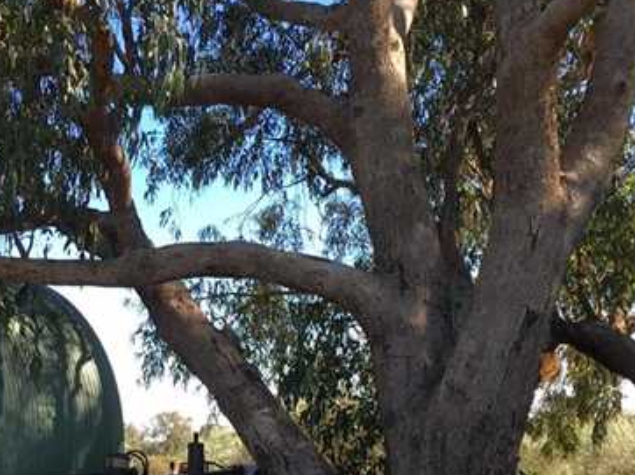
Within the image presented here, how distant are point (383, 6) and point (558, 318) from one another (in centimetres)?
402

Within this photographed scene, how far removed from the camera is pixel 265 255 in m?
9.61

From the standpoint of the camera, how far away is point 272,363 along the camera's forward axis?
1376 centimetres

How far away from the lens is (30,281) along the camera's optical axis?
9.32m

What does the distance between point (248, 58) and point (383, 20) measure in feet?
9.62

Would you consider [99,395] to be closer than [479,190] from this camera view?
Yes

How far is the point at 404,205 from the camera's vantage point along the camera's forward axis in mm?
9884

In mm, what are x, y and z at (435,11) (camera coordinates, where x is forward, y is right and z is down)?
(13748, 1204, -2344)

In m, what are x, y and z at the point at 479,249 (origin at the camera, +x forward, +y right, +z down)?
(15.01, 1.83, 0.15)

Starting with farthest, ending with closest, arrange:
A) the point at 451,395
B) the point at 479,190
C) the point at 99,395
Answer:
the point at 479,190 → the point at 99,395 → the point at 451,395

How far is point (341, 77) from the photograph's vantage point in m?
13.6

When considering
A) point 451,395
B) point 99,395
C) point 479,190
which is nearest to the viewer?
point 451,395

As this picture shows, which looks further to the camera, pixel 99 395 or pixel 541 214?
pixel 99 395

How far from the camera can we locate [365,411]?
40.6 ft

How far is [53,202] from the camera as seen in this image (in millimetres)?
9529

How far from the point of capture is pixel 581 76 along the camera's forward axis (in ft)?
45.7

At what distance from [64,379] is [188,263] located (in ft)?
9.60

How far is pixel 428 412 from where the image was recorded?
29.9ft

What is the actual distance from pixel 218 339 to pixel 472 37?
5082 millimetres

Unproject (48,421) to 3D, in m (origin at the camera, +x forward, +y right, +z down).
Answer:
(11.13, -2.39, 1.64)

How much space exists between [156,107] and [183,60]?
37cm

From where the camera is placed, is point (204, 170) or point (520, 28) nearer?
point (520, 28)

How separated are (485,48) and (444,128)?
91 cm
